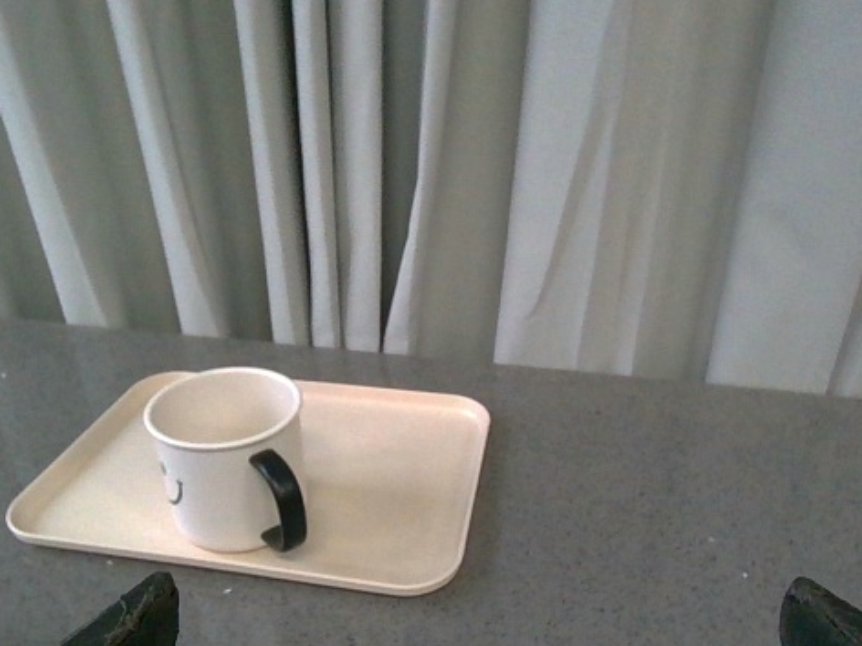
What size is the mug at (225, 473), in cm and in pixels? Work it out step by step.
Actual size ≈ 11.7 cm
Edges: (221, 369), (229, 552)
Size in pixels = sqrt((229 - 221)^2 + (552 - 369)^2) = 183 px
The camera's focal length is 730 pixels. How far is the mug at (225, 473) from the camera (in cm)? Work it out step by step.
Distance = focal length * actual size / size in pixels = 730 * 11.7 / 183 = 46.7 cm
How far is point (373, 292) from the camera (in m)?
0.657
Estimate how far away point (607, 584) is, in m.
0.431
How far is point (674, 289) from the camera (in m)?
0.619
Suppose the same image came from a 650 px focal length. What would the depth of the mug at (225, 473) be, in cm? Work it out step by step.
Distance = focal length * actual size / size in pixels = 650 * 11.7 / 183 = 41.6 cm
